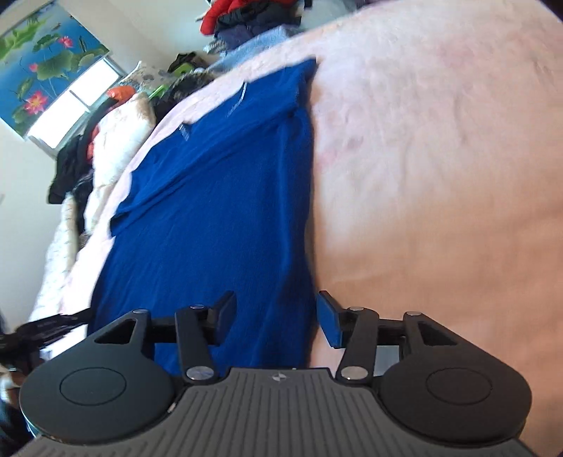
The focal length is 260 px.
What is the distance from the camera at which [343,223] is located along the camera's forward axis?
7.01 inches

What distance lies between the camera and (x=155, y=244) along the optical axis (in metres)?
0.31

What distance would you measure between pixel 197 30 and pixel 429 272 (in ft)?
8.96

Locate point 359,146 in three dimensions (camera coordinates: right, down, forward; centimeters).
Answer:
(6.8, -7.4, 20.2)

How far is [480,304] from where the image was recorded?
106 millimetres

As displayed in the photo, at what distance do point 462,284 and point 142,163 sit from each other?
601 millimetres

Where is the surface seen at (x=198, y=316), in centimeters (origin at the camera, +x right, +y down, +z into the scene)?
(-3.0, 3.1, 9.1)

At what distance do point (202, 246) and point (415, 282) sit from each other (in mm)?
190

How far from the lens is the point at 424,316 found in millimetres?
82

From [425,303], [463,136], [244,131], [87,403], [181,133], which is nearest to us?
[87,403]

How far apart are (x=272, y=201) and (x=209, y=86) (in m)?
0.59

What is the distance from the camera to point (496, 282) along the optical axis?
0.343 ft

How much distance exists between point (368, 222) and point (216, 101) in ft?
1.48

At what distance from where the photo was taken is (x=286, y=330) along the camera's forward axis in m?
0.15

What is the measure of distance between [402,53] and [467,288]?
28.8 centimetres

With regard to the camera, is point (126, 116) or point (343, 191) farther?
point (126, 116)

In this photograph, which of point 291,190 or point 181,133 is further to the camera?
point 181,133

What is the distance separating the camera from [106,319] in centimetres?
29.8

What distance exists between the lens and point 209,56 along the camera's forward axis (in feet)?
6.75

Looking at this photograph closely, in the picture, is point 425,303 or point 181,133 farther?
point 181,133

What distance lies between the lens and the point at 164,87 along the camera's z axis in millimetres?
1670

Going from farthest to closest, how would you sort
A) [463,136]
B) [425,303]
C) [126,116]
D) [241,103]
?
[126,116]
[241,103]
[463,136]
[425,303]

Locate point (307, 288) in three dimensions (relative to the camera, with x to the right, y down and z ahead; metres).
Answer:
(0.018, 0.035, 0.164)
